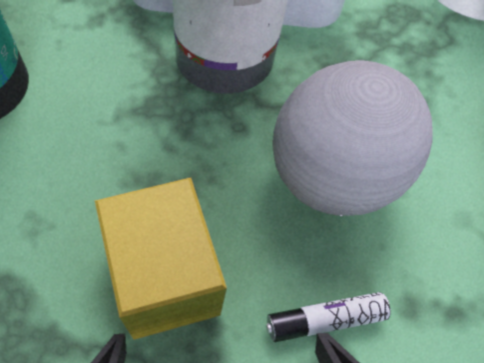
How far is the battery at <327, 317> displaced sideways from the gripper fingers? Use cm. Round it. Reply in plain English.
The left-right offset of the battery at <327, 317> with respect to the end effector is 4 centimetres right.
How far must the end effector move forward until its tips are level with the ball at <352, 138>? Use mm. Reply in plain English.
Depth-wise, along the approach, the ball at <352, 138> lies in front of the fingers by 9 millimetres.
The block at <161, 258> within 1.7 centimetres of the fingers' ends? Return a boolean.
False
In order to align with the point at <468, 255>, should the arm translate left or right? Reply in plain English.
In the photo, the point at <468, 255> is found to the right of the gripper.
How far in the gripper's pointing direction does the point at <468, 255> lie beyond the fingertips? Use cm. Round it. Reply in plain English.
The point at <468, 255> lies ahead of the gripper tips, along the gripper axis, by 3 centimetres.
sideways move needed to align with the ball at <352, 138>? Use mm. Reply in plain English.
The left/right gap between the gripper fingers and the ball at <352, 138> measures 41 millimetres right.
